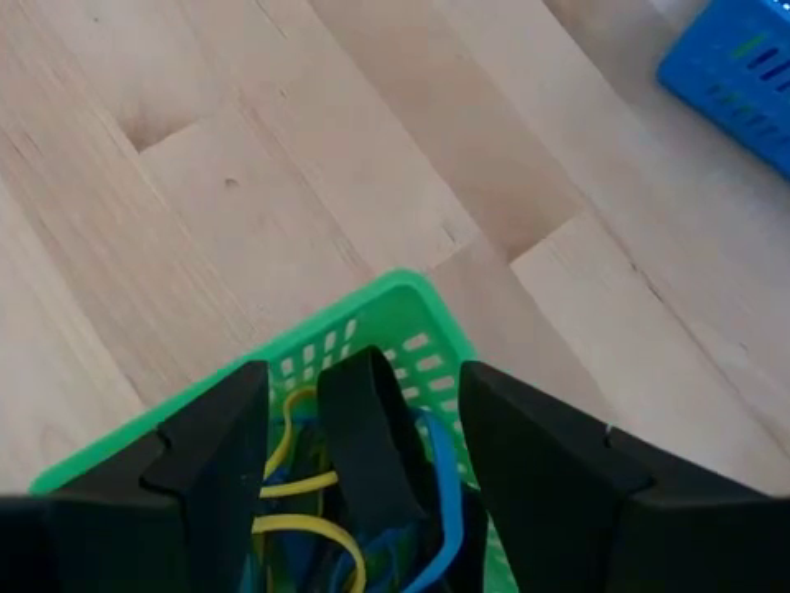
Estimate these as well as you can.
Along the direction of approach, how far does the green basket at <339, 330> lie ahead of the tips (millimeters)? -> ~38 millimeters
